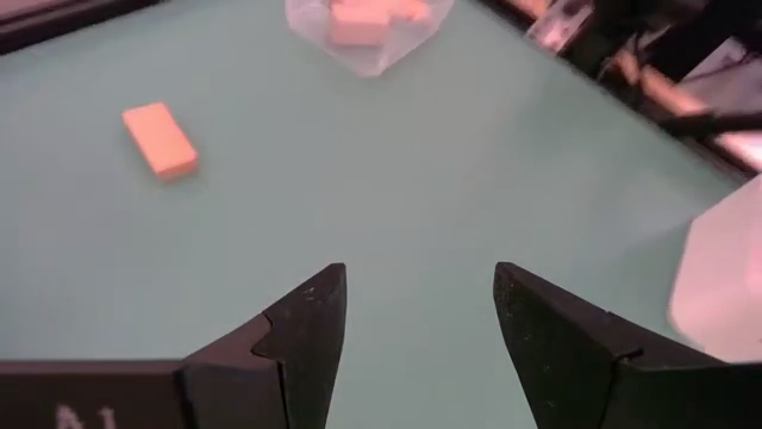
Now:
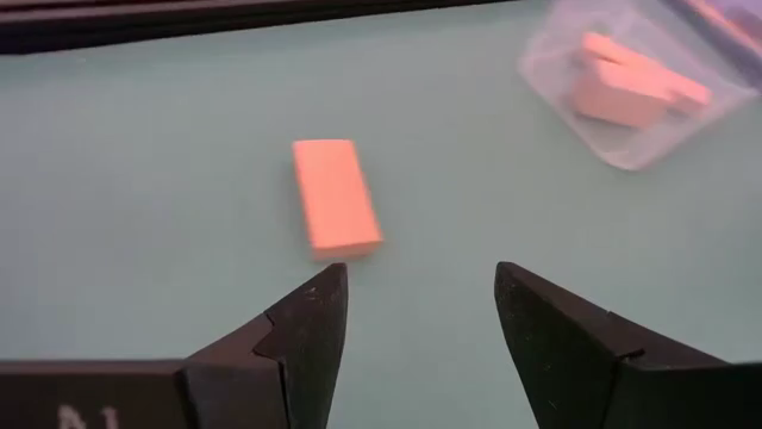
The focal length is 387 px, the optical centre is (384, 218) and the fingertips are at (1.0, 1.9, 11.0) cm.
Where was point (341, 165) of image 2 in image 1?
[160, 120]
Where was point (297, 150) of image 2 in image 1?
[125, 118]
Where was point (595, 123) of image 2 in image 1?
[349, 49]
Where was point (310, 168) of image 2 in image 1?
[138, 127]
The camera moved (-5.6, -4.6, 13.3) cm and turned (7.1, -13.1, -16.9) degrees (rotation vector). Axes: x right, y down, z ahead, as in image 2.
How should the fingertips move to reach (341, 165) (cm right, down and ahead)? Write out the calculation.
Match in image 1: (160, 120)
Lens distortion: too large to triangulate
Estimated depth ≈ 19.8 cm
Right of the camera = (x − centre x) × depth / focal length = (341 − 384) × 19.8 / 387 = -2.2 cm
Down from the camera = (y − centre y) × depth / focal length = (165 − 218) × 19.8 / 387 = -2.7 cm
From the fingertips = (right, down, depth) − fingertips = (-2.2, -2.7, 19.8) − (1.0, 1.9, 11.0) = (-3.2, -4.6, 8.8) cm
Between the fingers? no
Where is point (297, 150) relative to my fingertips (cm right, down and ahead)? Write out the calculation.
Match in image 1: (125, 118)
Lens distortion: small, but the point shifts too little to triangulate reliably
Estimated depth ≈ 19.7 cm
Right of the camera = (x − centre x) × depth / focal length = (297 − 384) × 19.7 / 387 = -4.4 cm
Down from the camera = (y − centre y) × depth / focal length = (150 − 218) × 19.7 / 387 = -3.5 cm
From the fingertips = (right, down, depth) − fingertips = (-4.4, -3.5, 19.7) − (1.0, 1.9, 11.0) = (-5.4, -5.4, 8.7) cm
Between the fingers? no
